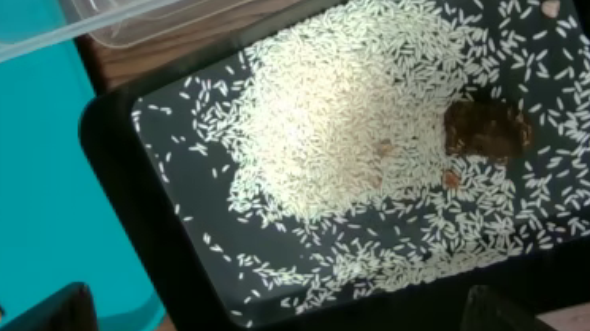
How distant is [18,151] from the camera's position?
0.332m

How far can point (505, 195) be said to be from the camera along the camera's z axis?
0.938ft

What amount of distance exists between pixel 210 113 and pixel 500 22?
0.164 m

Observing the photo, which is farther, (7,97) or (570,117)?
(7,97)

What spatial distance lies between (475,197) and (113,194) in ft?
0.660

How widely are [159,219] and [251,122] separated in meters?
0.085

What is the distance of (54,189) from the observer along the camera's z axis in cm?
33.6

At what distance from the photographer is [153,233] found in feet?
1.013

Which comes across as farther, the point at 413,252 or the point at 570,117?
the point at 413,252

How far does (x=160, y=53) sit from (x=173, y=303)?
0.484 ft

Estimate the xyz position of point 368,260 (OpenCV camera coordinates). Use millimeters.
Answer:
(43, 56, 313)

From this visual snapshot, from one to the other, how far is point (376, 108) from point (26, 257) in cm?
26.4

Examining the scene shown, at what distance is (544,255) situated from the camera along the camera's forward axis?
0.961 ft

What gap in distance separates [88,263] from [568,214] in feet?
0.979

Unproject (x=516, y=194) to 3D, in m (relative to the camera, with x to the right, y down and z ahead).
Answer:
(0.120, 0.015, 0.284)

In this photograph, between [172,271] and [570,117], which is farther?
[172,271]

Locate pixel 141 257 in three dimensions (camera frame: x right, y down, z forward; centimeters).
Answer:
(-8.7, 5.2, 29.4)

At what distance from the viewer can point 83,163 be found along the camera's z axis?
1.071 feet

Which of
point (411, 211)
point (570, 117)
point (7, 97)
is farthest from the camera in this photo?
point (7, 97)

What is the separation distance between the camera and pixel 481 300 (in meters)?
0.092

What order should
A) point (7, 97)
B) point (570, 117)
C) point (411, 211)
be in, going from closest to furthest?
point (570, 117) → point (411, 211) → point (7, 97)

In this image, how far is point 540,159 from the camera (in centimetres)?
27.6

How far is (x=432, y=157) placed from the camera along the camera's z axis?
285mm
